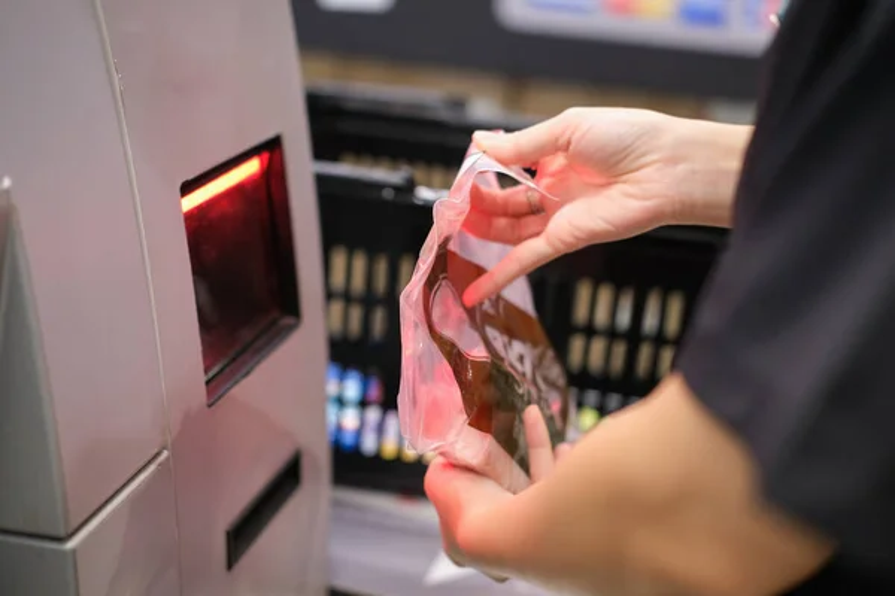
1. What is the direct line distance between the transparent plastic wrapper at (473, 346) and the glass scanner panel at (240, 262)? Round it. Reply in plain English.
Straight line: 16 centimeters.
2. How long is the glass scanner panel at (240, 262) please? Round it. Reply in plain English.
Maybe 15 centimeters.
3. Depth estimate for the glass scanner panel at (240, 262), please. Round it. Reply in plain English.
Maybe 97 centimeters.
